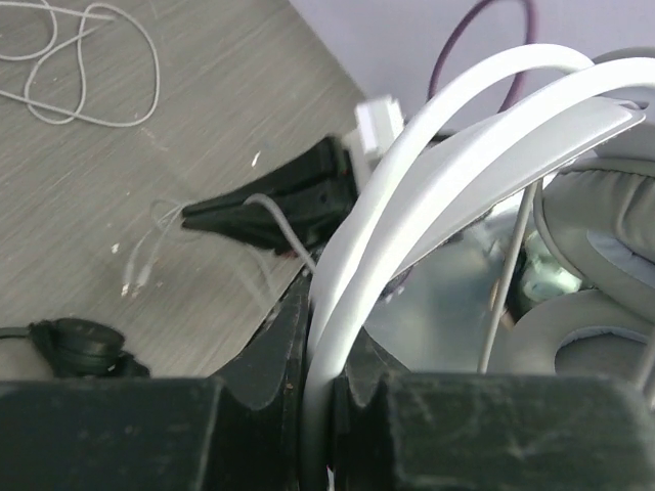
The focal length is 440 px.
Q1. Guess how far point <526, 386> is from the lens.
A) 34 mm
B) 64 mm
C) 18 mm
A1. A

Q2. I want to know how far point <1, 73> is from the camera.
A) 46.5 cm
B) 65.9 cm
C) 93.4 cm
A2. A

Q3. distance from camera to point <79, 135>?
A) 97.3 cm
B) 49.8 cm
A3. B

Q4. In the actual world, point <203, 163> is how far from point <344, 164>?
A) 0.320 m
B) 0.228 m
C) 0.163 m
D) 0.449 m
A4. A

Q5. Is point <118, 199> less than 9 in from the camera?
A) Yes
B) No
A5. B

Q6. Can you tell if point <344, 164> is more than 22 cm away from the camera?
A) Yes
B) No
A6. A

